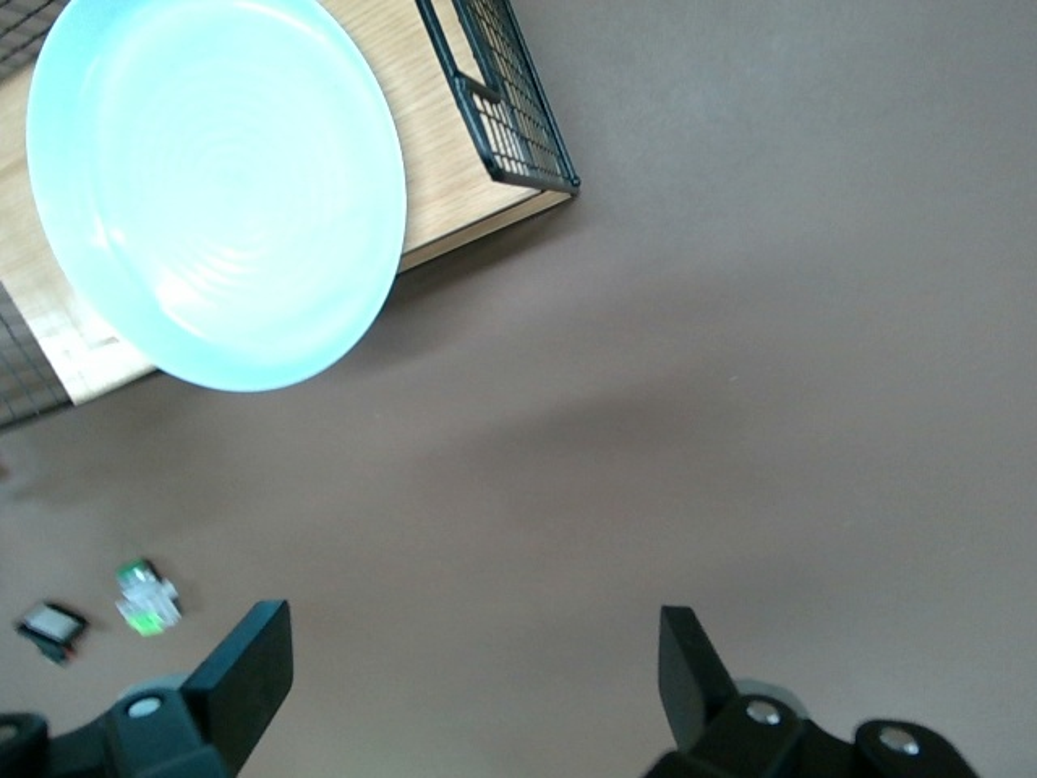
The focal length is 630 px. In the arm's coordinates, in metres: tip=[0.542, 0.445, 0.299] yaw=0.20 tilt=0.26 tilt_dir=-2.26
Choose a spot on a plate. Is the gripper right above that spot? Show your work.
Plate: at (214, 145)
Where the gripper would land: (590, 357)
Gap right in the image ≈ -0.159 m
Gap up in the image ≈ 0.134 m
Image right, in the arm's axes = (cos(yaw), sin(yaw)) = (cos(0.20), sin(0.20)) = (0.980, 0.199)
Image up, in the arm's axes = (-sin(yaw), cos(yaw)) = (-0.199, 0.980)
Move = gap right · image right + gap up · image up = -0.159 · (0.980, 0.199) + 0.134 · (-0.199, 0.980) = (-0.182, 0.100) m
New position = tip + move = (0.542, 0.445) + (-0.182, 0.100) = (0.360, 0.545) m
Length of the move = √((-0.182)² + 0.100²) = 0.208 m
Lined up (within 0.02 m)? 0.208 ≥ 0.02, so no
